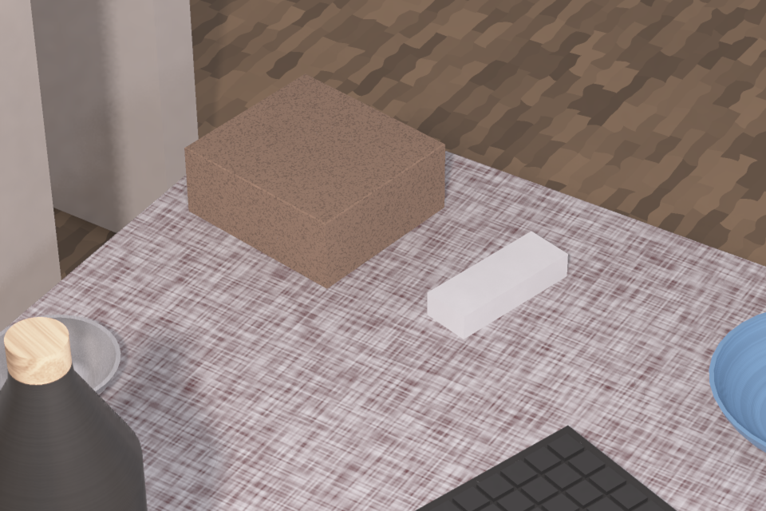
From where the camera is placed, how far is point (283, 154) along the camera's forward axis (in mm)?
1697

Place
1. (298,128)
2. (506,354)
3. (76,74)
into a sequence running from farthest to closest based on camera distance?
(76,74) → (298,128) → (506,354)

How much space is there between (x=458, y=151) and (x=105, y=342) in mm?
1413

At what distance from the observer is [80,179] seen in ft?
9.272

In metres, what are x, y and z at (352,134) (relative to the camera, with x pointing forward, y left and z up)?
(1.715, 0.021, 0.084)

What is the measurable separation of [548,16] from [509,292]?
160.8 cm

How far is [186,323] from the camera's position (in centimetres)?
164.2

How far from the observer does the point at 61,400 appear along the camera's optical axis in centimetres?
115.3

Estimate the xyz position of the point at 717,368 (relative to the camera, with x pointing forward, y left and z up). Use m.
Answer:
(1.553, -0.210, -0.071)

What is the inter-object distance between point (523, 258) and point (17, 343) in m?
0.585

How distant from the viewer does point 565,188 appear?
2911 millimetres

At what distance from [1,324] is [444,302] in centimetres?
59.5

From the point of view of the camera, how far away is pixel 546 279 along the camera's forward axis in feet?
5.457

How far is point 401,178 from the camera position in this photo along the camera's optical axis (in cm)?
168.2

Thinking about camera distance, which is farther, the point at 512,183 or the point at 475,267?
the point at 512,183

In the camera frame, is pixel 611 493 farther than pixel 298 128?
No

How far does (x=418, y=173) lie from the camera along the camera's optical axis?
1.696 m

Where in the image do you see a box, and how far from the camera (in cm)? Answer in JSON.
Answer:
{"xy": [315, 179], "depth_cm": 167.4}
